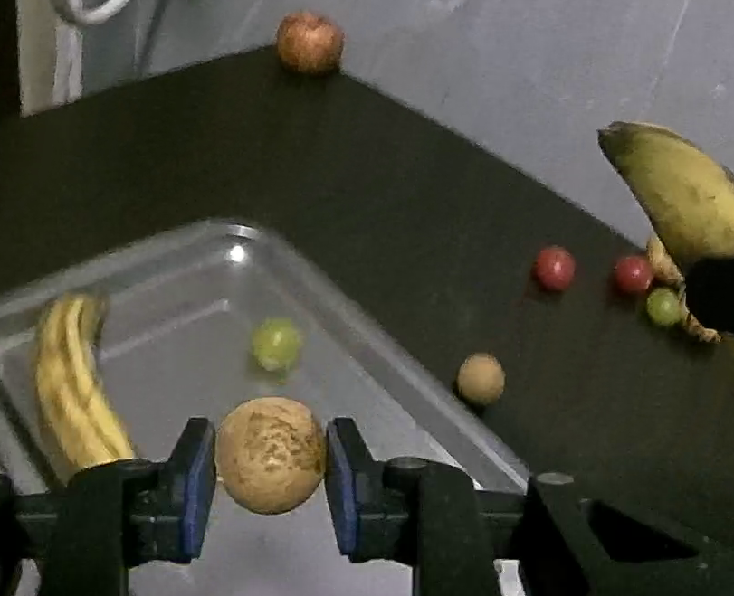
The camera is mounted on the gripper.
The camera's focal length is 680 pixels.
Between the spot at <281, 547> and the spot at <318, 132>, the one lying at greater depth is the spot at <318, 132>.
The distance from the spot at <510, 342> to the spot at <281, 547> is 8.1 inches.
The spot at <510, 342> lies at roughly 16.5 inches from the camera.
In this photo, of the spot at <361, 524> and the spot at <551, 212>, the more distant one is the spot at <551, 212>.
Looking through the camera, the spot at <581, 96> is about 20.7 inches away.
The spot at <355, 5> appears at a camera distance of 24.0 inches.
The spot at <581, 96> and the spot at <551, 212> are 4.0 inches apart.
